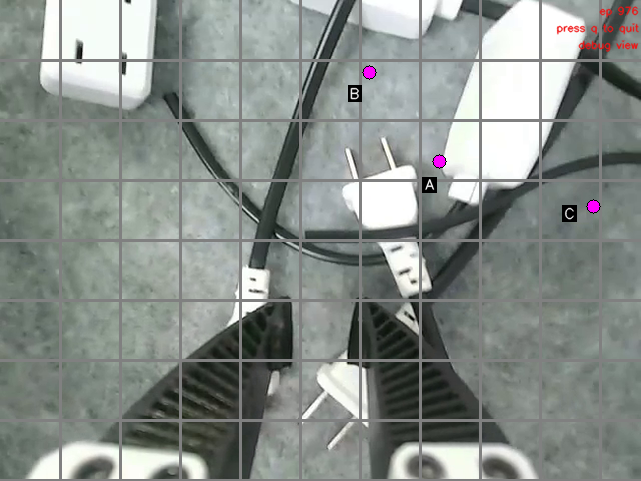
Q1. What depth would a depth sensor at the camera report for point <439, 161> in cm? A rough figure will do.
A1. 15 cm

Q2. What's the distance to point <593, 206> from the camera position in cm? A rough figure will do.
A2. 15 cm

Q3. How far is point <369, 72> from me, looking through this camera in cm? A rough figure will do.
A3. 15 cm

